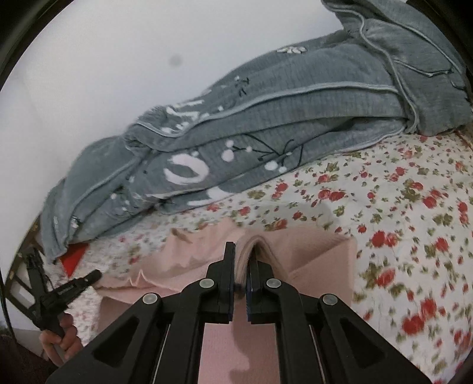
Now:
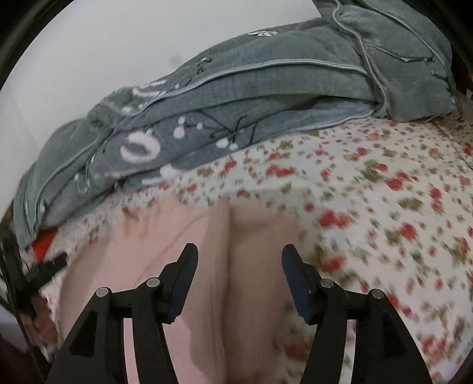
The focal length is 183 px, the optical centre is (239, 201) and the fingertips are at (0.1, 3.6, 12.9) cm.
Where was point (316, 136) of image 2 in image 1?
[359, 157]
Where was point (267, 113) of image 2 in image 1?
[312, 135]
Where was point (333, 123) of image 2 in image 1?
[371, 143]
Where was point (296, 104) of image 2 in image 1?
[337, 125]
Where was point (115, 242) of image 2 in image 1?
[163, 261]
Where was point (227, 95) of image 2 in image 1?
[275, 119]
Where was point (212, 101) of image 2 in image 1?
[261, 124]
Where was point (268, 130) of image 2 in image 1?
[314, 153]
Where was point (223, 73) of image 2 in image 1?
[270, 97]
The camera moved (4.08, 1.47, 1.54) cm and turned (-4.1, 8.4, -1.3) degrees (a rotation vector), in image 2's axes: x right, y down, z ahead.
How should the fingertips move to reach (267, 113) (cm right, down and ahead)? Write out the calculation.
Match in image 1: (312, 135)
Lens distortion: too large to triangulate
Depth by eye: about 27.3 cm
Right of the camera: about 4.5 cm
Down from the camera: about -14.5 cm
Offset = (right, down, depth) - fingertips = (4.5, -14.5, 27.3) - (0.1, 3.6, 12.9) = (4.4, -18.1, 14.4) cm
Between the fingers? no
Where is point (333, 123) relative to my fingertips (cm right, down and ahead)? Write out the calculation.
Match in image 1: (371, 143)
Lens distortion: significant, but it mostly cancels in the depth
Without the rotation = (371, 143) rotated by (4.1, -8.4, 1.3) degrees = (338, 137)
Parallax in y = 137 - 123 = 14 px
Pixels from centre = 137 - 201 = -64 px
Depth = (focal length * move down - pixels from centre * move ahead) / parallax = (183 * 1.47 - (-64) * 1.54) / 14 = (269.01 - (-98.56)) / 14 = 367.57 / 14 = 26.3 cm
Right of the camera: about 16.0 cm
Down from the camera: about -13.3 cm
Offset = (right, down, depth) - fingertips = (16.0, -13.3, 26.3) - (0.1, 3.6, 12.9) = (15.9, -16.9, 13.4) cm
Between the fingers? no
